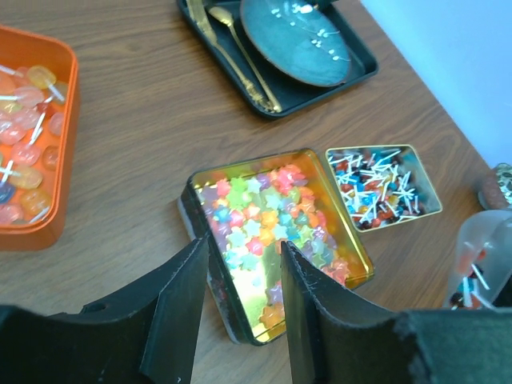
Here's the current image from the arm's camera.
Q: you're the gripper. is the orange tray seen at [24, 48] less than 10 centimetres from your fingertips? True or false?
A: false
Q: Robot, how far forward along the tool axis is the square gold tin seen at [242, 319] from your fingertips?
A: 1.7 centimetres
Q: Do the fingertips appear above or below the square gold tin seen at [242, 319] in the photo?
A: above
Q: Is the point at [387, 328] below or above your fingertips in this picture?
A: below
